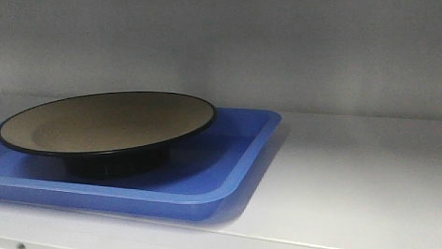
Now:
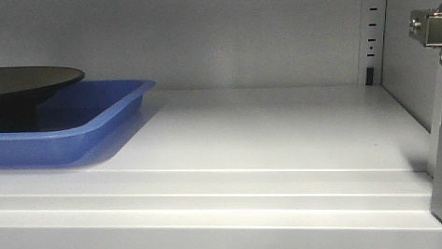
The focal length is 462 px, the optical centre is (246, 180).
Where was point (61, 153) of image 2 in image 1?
[198, 213]
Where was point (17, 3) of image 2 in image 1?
[155, 18]
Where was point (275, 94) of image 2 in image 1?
[404, 129]
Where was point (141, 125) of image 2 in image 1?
[266, 166]
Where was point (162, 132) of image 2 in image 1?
[287, 179]
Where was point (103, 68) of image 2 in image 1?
[228, 84]
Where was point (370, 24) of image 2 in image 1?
out of view
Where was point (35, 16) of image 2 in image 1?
[171, 31]
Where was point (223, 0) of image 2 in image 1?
[358, 24]
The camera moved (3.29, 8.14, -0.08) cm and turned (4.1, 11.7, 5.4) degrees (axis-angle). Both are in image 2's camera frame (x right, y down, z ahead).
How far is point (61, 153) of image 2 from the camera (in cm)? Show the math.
In image 1: (198, 213)
Lens distortion: small
Without the rotation = (198, 213) rotated by (-4.1, -11.7, -5.4) degrees = (104, 258)
Disparity in y = 258 - 153 = 105 px
Pixels from centre = 258 - 180 = 78 px
Depth = (focal length * move down - pixels from centre * move ahead) / disparity = (462 * 8.14 - 78 * (-0.08)) / 105 = (3760.68 - (-6.24)) / 105 = 3766.92 / 105 = 35.9 cm
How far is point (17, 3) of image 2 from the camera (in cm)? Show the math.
In image 1: (155, 18)
Lens distortion: small
Without the rotation = (155, 18) rotated by (-4.1, -11.7, -5.4) degrees = (40, 59)
Disparity in y = 59 - 3 = 56 px
Pixels from centre = 59 - 180 = -121 px
Depth = (focal length * move down - pixels from centre * move ahead) / disparity = (462 * 8.14 - (-121) * (-0.08)) / 56 = (3760.68 - 9.68) / 56 = 3751 / 56 = 67.0 cm
